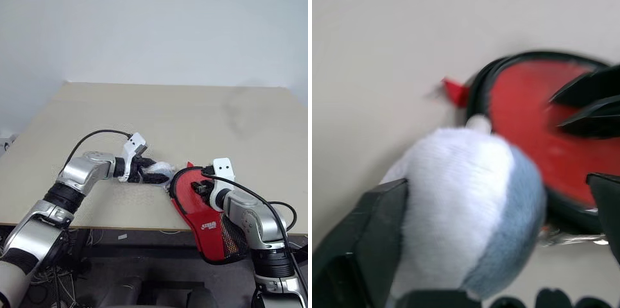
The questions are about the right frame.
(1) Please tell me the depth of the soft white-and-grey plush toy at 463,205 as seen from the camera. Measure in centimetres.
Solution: 8.7 centimetres
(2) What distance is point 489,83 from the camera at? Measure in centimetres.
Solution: 17.5 centimetres
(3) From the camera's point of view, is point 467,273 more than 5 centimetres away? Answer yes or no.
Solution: yes
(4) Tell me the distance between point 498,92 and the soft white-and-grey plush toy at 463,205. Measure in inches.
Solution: 4.3 inches
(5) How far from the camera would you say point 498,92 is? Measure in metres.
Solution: 0.176 metres
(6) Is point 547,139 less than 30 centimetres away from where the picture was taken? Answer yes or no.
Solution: yes
